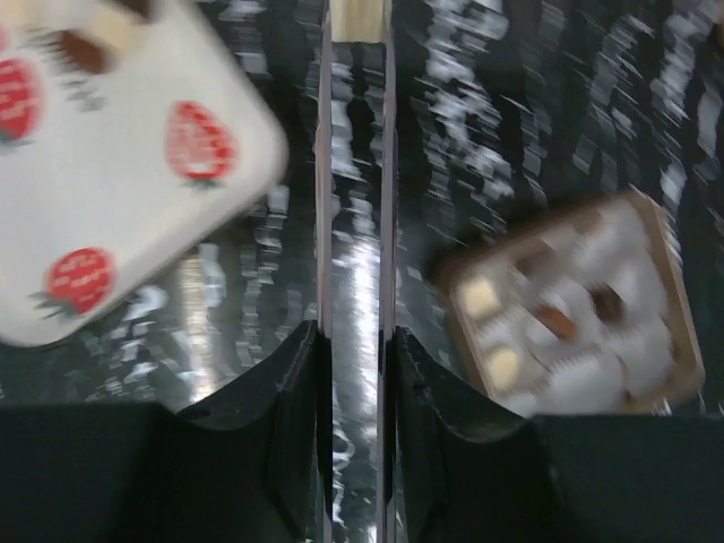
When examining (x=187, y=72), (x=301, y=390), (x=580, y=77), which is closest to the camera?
(x=301, y=390)

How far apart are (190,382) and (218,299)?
74 mm

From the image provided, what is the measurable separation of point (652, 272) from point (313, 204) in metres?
0.299

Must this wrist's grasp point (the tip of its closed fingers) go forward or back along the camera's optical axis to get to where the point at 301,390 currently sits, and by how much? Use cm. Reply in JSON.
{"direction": "back", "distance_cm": 5.2}

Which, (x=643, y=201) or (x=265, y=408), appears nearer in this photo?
(x=265, y=408)

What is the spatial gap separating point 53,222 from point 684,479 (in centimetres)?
38.8

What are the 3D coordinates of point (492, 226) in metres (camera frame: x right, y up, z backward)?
(0.114, 0.043, -0.389)

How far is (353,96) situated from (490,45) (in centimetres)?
12.5

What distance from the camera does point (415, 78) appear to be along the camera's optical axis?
35.8 cm

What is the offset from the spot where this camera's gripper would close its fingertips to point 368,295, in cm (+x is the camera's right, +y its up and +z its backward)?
(0.6, 0.2, -22.8)

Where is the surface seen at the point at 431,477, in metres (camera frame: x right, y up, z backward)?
(0.011, -0.031, -0.068)

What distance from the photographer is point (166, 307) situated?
0.348 m

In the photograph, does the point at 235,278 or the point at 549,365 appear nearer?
the point at 235,278

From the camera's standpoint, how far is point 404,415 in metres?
0.106

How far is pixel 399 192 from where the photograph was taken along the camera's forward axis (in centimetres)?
36.9

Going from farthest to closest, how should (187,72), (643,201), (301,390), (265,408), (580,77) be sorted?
1. (580,77)
2. (643,201)
3. (187,72)
4. (301,390)
5. (265,408)

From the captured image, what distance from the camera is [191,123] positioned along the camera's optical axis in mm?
328

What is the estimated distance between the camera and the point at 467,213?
0.383m

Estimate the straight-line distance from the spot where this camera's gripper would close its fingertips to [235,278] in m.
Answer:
0.230

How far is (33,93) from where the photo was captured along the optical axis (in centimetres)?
30.8

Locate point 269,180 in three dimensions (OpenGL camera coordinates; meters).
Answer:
(-0.071, 0.072, -0.334)

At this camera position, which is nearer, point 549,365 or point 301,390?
point 301,390

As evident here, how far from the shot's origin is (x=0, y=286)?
0.319m

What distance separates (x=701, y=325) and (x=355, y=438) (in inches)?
14.55

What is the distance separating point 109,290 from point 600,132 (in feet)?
1.423

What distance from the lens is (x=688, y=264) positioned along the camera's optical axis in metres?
0.433

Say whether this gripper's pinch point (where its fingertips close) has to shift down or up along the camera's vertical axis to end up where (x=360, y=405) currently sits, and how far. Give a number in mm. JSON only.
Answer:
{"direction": "down", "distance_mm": 96}
